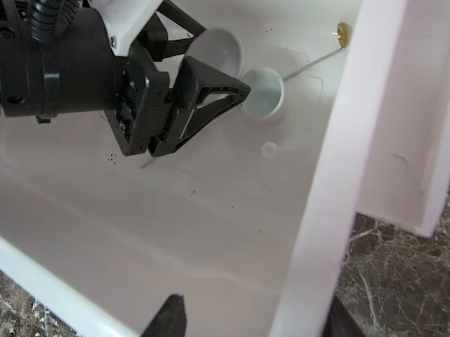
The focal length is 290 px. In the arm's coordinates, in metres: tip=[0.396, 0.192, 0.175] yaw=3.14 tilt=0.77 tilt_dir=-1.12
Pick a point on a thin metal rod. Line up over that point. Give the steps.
Thin metal rod: pixel (331, 54)
Where the gripper would land: (321, 249)
Error right in the image: about 0.019 m
Error up in the image: about 0.161 m
Image right, in the arm's axes = (cos(yaw), sin(yaw)) = (cos(3.14), sin(3.14)) = (-1.000, 0.002)
Image up, in the arm's axes = (-sin(yaw), cos(yaw)) = (-0.002, -1.000)
Move = error right * image right + error up * image up = 0.019 * (-1.000, 0.002) + 0.161 * (-0.002, -1.000) = (-0.019, -0.161) m
Goal = tip + move = (0.396, 0.192) + (-0.019, -0.161) = (0.377, 0.031) m
Distance to move = sqrt((-0.019)^2 + (-0.161)^2) = 0.162 m
Already lined up (within 0.02 m)? 0.162 >= 0.02, so no
